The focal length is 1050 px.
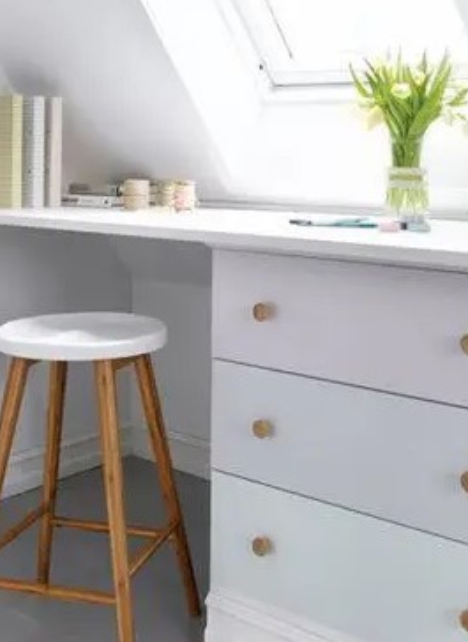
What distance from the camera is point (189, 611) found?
2479 mm

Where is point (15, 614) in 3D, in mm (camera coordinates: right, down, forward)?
(-502, 663, 2491)

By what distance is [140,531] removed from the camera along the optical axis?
245 centimetres

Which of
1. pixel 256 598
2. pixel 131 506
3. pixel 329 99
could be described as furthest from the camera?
pixel 131 506

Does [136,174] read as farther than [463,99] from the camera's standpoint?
Yes

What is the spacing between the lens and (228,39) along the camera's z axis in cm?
276

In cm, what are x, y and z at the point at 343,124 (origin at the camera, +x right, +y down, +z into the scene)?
(28, -50, 266)

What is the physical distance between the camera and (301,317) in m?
2.09

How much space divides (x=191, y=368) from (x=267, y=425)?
1.29m

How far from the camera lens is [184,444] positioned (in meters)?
3.49

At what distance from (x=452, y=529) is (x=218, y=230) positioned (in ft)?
2.33

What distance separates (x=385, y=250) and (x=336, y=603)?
719 mm

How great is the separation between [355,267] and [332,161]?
789 millimetres

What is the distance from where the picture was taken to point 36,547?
2867 mm

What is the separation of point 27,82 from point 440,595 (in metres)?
1.87

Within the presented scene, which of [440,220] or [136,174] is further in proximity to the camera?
[136,174]

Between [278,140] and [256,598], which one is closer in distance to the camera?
[256,598]

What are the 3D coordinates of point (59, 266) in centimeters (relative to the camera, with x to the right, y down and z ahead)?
(-55, -17, 332)

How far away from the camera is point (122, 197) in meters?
2.79

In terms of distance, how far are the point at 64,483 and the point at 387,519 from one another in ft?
5.24

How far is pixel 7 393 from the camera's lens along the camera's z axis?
2244 mm

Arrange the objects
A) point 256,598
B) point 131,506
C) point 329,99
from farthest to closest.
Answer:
point 131,506 > point 329,99 > point 256,598

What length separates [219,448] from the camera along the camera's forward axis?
7.45ft
